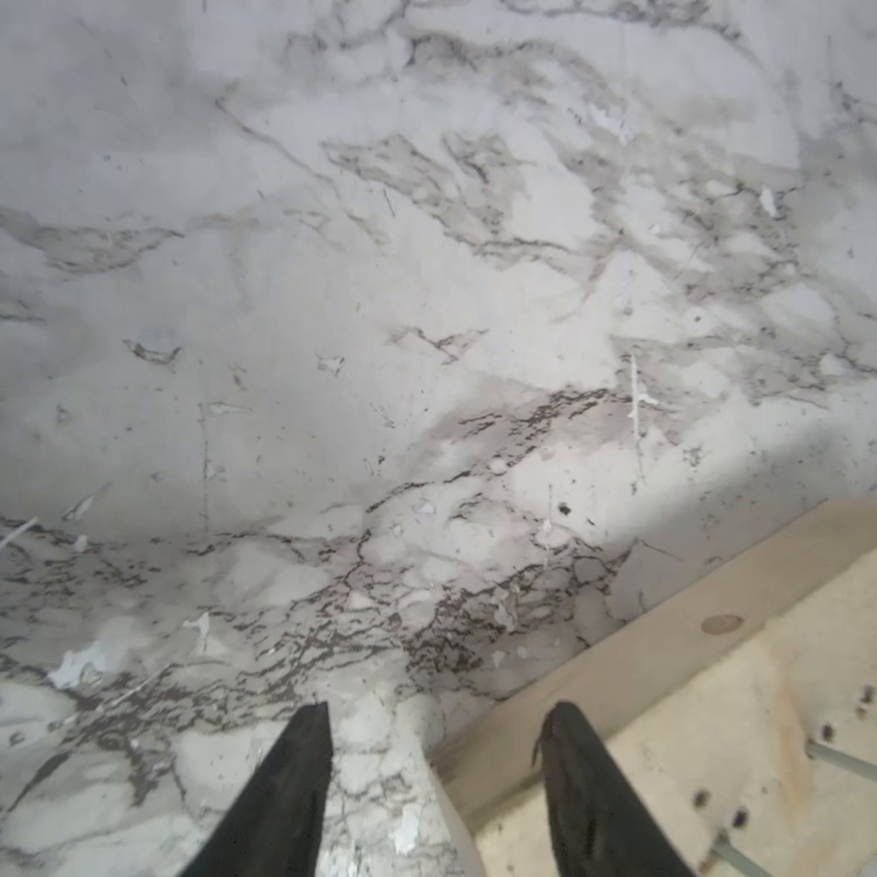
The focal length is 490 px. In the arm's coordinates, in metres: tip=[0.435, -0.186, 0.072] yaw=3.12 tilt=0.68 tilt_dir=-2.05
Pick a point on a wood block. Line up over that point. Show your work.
Wood block: pixel (832, 628)
Going straight down, the gripper lands at: (364, 650)
Error right in the picture: about 0.138 m
Error up in the picture: about 0.004 m
Picture right, in the arm's axes = (cos(yaw), sin(yaw)) = (cos(3.12), sin(3.12)) = (-1.000, 0.022)
Picture up, in the arm's axes = (-sin(yaw), cos(yaw)) = (-0.022, -1.000)
Move = error right * picture right + error up * picture up = 0.138 * (-1.000, 0.022) + 0.004 * (-0.022, -1.000) = (-0.138, -0.001) m
Target = tip + move = (0.435, -0.186) + (-0.138, -0.001) = (0.297, -0.187) m
Distance to move = sqrt((-0.138)^2 + (-0.001)^2) = 0.138 m
Lined up before the move (within 0.02 m)? 0.138 >= 0.02, so no
